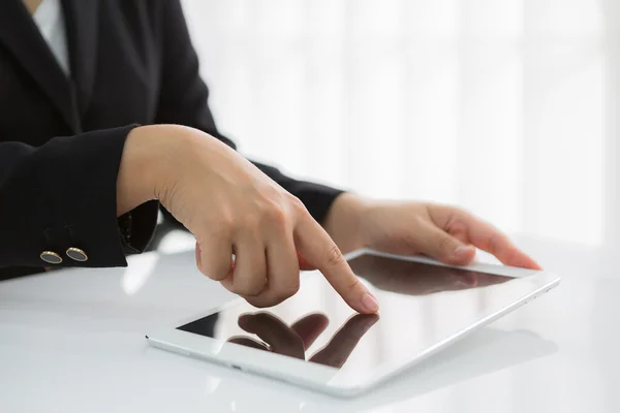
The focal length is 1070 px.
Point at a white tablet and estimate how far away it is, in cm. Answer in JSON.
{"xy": [351, 337], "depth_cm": 64.0}
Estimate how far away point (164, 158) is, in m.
0.699
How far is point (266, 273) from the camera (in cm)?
68.4
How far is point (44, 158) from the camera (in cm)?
73.0
